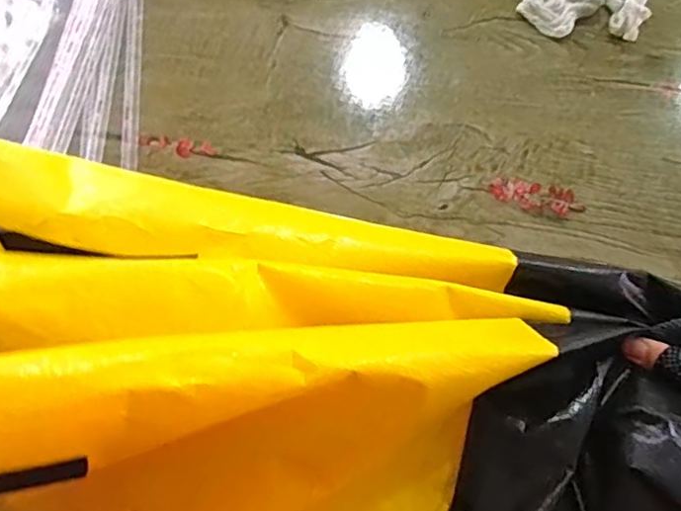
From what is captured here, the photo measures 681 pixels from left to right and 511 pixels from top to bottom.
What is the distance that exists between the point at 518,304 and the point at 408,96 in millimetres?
213

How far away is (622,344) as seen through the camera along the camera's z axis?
0.404 meters

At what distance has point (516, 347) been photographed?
0.342 metres

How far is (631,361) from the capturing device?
0.401 meters

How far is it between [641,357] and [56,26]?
542mm

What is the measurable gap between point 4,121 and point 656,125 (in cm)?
54.2

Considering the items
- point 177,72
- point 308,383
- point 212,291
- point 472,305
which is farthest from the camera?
point 177,72

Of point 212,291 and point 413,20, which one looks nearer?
point 212,291

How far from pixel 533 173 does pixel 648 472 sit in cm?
23.3

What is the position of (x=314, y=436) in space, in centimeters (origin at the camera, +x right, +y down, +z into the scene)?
(-1.4, 9.8, 32.9)

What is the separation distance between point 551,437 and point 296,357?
0.602 feet

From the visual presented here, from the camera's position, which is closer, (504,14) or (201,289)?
(201,289)

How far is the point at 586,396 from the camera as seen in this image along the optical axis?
38.8 centimetres

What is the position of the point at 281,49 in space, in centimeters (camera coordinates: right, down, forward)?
(-5.1, -17.9, 52.0)

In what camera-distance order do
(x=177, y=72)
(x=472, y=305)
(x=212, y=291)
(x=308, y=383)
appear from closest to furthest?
(x=308, y=383), (x=212, y=291), (x=472, y=305), (x=177, y=72)

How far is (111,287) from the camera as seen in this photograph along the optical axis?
303 millimetres

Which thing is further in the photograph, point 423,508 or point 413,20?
point 413,20

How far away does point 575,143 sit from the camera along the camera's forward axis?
1.604 ft

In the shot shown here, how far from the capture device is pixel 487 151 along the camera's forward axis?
486 mm

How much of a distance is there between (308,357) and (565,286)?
20.4 centimetres

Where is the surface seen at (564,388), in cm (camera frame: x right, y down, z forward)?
(14.8, 8.8, 39.4)

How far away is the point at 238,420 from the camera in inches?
12.33

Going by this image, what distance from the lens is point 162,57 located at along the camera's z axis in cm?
52.0
